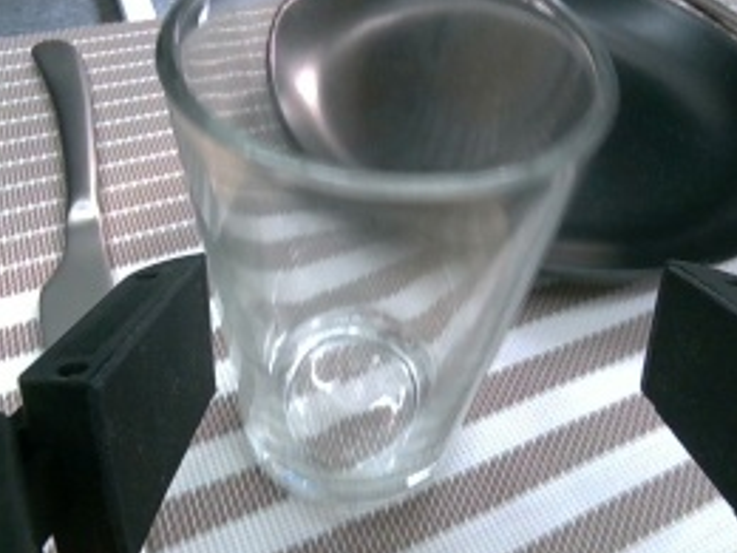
### Guess how far the striped placemat at pixel (625, 503) is from the lens. I need it in centimetres. Write numbers in words.
Sixteen centimetres

### How far from the camera would you say point (542, 514) is? I need it in centimetres. Write numbers in words.
Sixteen centimetres

### Tell me how far into the scene point (77, 452) sits, measured from the camera. I need it in centimetres. Write numbers in words.
Seven centimetres

